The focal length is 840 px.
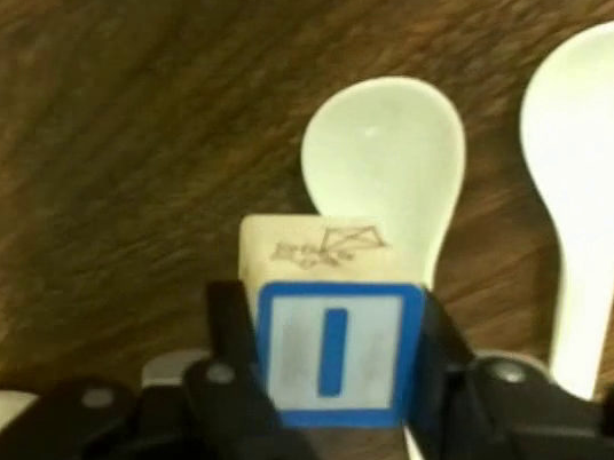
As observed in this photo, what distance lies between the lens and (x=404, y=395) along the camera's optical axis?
6.22 inches

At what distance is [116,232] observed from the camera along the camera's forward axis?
8.38 inches

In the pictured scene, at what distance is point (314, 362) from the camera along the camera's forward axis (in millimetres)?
152

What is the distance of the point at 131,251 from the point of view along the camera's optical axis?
0.22 meters

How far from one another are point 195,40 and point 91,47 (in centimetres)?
2.4

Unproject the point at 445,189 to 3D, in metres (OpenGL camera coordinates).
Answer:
(0.032, 0.010, -0.210)

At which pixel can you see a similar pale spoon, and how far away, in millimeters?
(604, 111), 201 millimeters

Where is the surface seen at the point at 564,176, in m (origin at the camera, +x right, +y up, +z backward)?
(0.059, 0.012, -0.209)

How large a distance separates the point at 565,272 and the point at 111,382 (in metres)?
0.14

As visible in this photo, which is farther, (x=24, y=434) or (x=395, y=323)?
(x=395, y=323)

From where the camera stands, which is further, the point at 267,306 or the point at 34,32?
the point at 34,32

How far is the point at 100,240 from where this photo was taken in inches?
8.40

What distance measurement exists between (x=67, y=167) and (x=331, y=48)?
70 mm

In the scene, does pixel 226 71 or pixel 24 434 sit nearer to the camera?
pixel 24 434

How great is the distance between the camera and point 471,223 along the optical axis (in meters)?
0.22

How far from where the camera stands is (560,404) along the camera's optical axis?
5.03 inches

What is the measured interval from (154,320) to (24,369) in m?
0.04

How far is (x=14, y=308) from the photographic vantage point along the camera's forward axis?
22.0 centimetres
